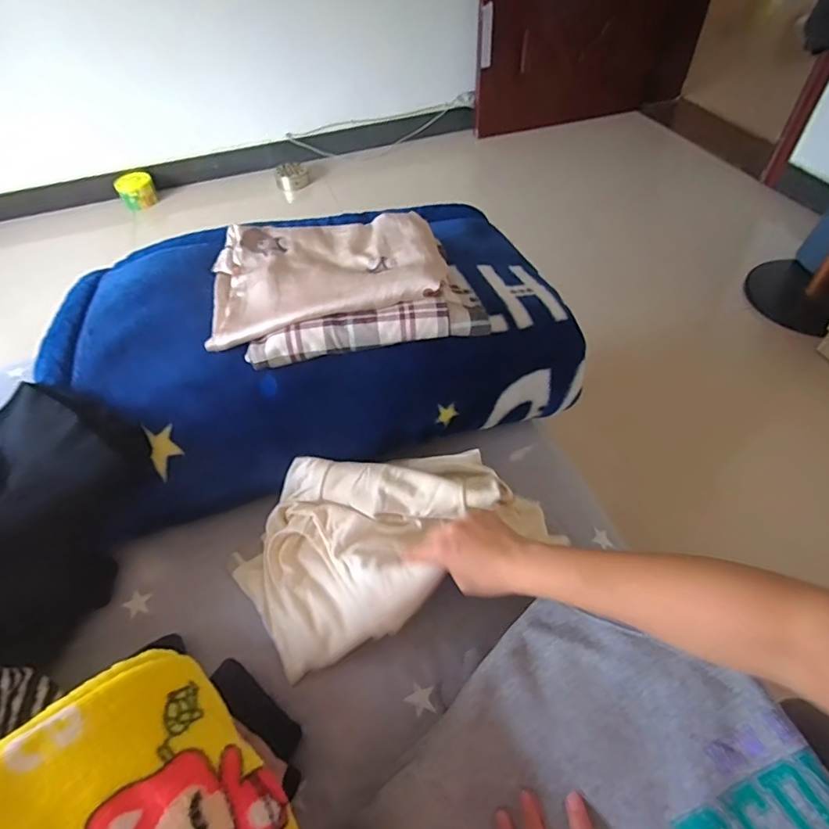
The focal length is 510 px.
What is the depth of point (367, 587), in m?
0.531
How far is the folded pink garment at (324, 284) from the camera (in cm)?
65.5
